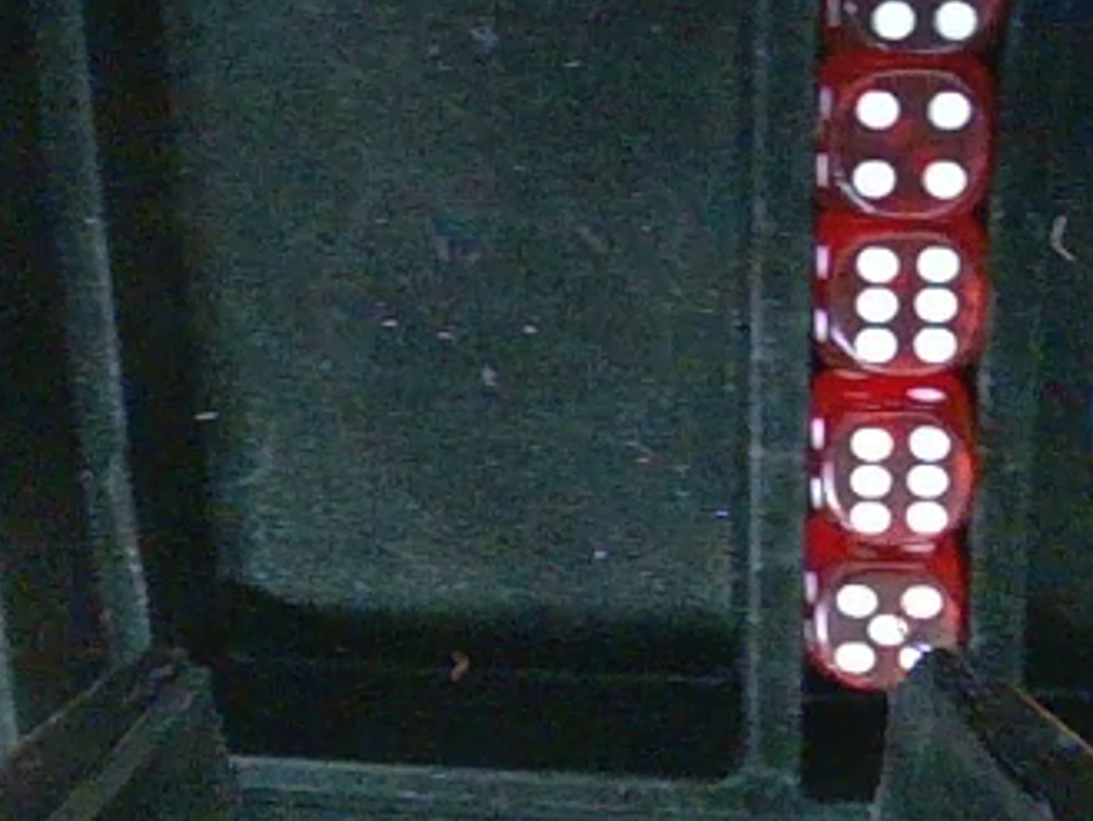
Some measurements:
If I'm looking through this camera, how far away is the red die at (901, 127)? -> approx. 5.1 in
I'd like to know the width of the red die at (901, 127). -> approx. 0.7 in
